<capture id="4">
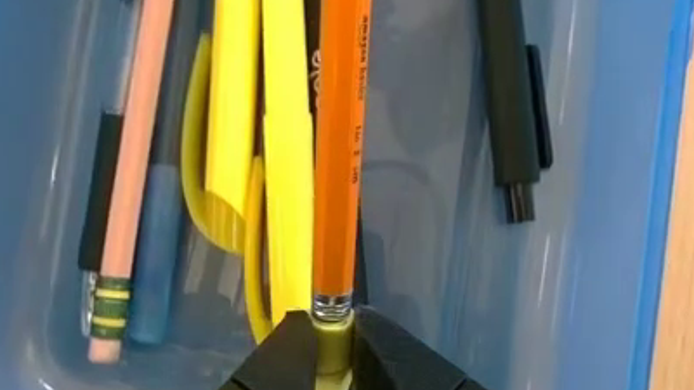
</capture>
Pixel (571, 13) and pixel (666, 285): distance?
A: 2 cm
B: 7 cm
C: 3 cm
B: 7 cm
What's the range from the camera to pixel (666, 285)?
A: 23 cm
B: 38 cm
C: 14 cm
C: 14 cm
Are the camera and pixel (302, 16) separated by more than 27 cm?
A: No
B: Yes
A: No
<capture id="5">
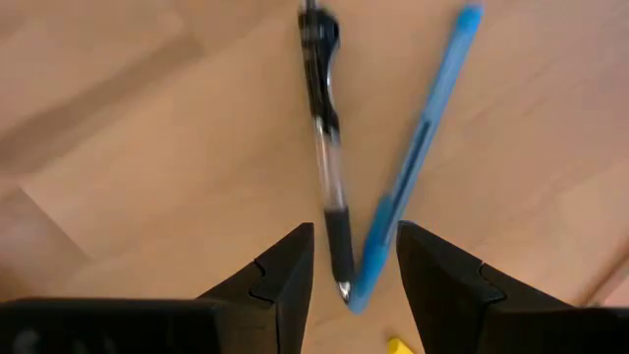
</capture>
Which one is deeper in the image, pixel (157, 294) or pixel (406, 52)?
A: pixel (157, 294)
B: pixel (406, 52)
A: pixel (157, 294)
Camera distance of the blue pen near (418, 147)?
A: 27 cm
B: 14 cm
B: 14 cm
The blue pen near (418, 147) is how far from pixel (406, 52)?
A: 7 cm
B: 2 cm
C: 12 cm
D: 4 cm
D: 4 cm
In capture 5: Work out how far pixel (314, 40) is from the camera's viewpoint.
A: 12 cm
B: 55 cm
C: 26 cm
A: 12 cm
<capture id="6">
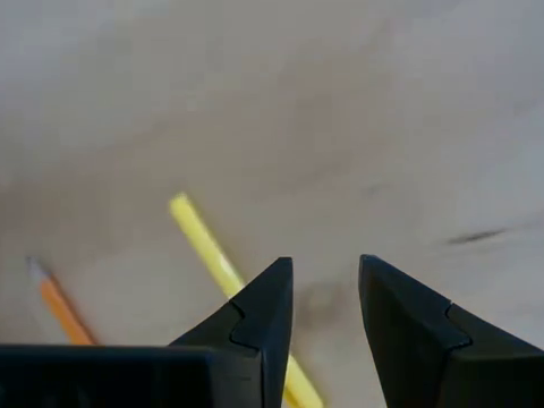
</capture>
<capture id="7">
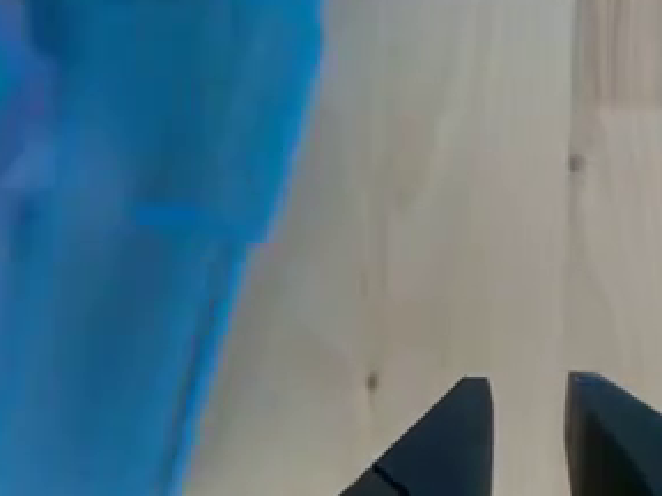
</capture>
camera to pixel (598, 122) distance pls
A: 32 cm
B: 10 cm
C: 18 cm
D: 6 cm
C: 18 cm
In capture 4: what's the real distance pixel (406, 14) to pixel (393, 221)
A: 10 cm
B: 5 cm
B: 5 cm
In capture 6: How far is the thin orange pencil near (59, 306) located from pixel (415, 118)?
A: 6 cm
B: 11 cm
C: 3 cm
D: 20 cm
D: 20 cm
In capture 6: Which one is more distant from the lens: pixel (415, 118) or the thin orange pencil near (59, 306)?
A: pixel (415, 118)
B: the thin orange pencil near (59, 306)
B: the thin orange pencil near (59, 306)
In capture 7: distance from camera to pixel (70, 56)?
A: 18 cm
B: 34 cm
A: 18 cm
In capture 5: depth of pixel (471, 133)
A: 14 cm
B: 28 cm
A: 14 cm
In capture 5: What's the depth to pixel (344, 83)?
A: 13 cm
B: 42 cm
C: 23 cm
A: 13 cm
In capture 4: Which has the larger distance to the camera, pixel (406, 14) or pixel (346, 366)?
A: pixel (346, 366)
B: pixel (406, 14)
B: pixel (406, 14)
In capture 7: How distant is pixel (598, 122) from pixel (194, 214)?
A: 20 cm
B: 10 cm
B: 10 cm
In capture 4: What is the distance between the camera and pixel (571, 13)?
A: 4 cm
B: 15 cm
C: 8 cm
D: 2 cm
B: 15 cm
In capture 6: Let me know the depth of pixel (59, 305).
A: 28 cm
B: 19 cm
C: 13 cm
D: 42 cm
B: 19 cm
